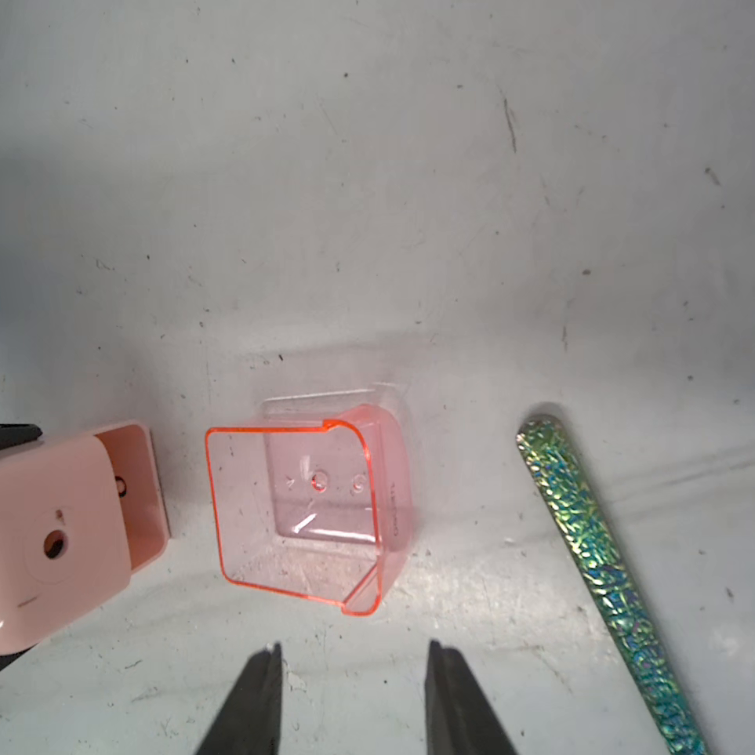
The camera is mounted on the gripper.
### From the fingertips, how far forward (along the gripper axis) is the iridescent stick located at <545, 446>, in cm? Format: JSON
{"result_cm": 6.9}

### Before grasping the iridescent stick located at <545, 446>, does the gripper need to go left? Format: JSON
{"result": false}

